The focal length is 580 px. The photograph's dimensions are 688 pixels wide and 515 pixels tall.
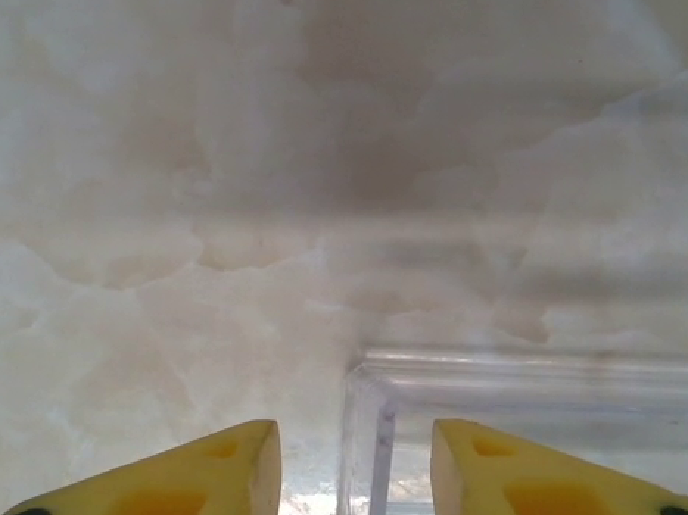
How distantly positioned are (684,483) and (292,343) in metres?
0.110

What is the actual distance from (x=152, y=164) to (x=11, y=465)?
8.5cm

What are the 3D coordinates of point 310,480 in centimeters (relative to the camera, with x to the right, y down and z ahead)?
(-0.9, 5.7, 15.1)

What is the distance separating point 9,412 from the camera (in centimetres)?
14.6

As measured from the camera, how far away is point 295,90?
13.1 centimetres

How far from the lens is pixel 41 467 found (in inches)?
5.87

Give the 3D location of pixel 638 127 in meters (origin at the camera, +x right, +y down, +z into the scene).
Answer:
(0.070, -0.031, 0.134)

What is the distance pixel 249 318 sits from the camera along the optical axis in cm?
14.2

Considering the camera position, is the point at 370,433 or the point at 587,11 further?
the point at 370,433

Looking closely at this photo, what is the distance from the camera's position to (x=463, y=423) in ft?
0.290

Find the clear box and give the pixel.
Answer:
[547, 368]

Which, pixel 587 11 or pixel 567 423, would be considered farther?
pixel 567 423

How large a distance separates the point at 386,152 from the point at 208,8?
0.169ft

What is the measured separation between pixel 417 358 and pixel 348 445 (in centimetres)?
2.9

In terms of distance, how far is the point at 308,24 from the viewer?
128 mm

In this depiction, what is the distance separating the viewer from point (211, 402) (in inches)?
5.77

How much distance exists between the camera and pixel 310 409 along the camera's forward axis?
0.147 m
